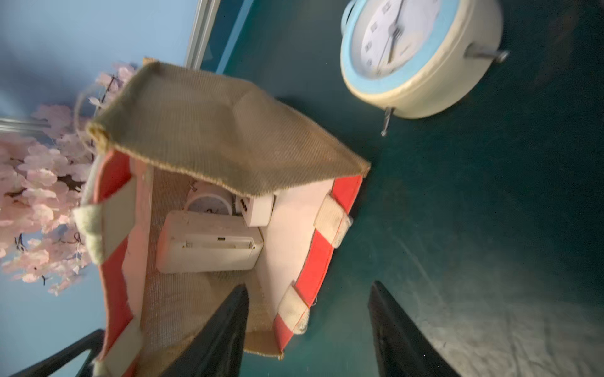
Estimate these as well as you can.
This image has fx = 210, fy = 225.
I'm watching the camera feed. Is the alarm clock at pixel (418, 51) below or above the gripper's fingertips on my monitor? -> above
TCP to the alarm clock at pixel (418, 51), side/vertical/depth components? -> right 65 millimeters, up 96 millimeters, forward 75 millimeters
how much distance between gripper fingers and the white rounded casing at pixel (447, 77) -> approx. 139 millimeters
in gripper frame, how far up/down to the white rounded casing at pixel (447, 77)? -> up 84 millimeters
